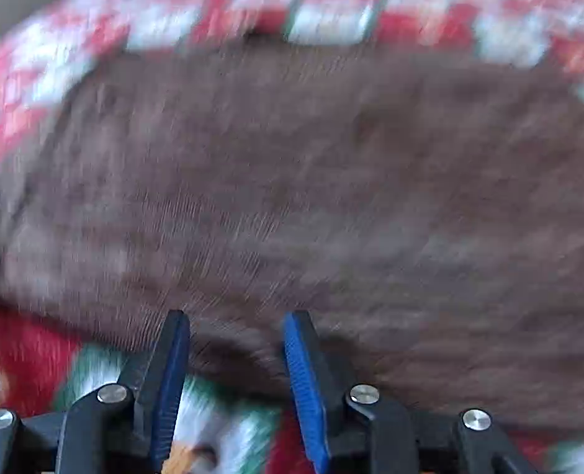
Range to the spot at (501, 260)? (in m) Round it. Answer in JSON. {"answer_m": 0.14}
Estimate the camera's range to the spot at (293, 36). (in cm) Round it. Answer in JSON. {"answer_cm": 31}
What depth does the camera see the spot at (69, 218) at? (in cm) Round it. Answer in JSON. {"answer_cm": 19}
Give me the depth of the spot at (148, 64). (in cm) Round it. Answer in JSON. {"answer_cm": 28}
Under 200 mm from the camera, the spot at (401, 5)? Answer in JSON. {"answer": false}
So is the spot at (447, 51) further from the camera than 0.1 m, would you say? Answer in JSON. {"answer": true}
